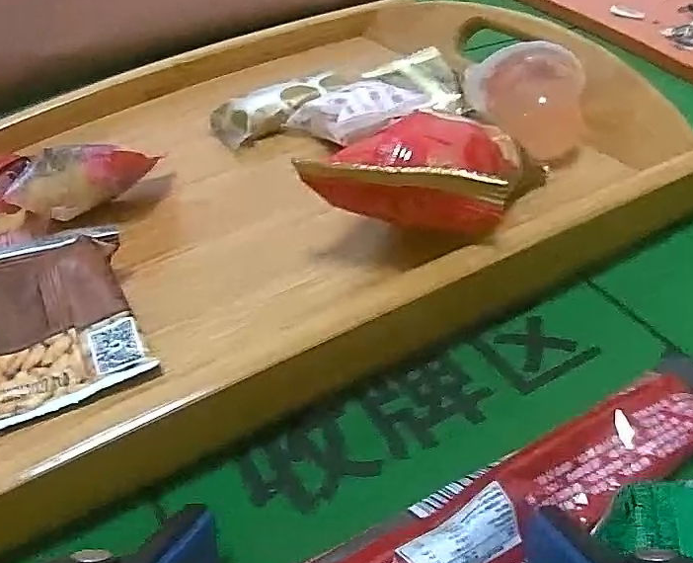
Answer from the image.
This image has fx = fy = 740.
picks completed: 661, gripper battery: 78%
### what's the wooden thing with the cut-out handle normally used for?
It's a tray, normally used for carrying or serving food and other small items.

### Along the viewing direction, how far away is the spot at pixel (270,160)? Don't use digits.
thirty centimetres

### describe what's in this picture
A wooden tray holding several small wrapped packets and a translucent pinkish cup sits on a green surface with dark Chinese characters, with a long red packet in front near the dark and blue gripper tips.

### What's the camera-distance offset of the spot at pixel (623,222) beyond the long red foil snack stick located at (486,535)? Don't use digits.
eight centimetres

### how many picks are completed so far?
661 picks are completed.

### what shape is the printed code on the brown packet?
The printed code is square.

### What's the depth to the spot at pixel (53,531)? Don't use digits.
eighteen centimetres

### I'd like the distance from the camera to the spot at pixel (583,366). Don't use digits.
twenty-one centimetres

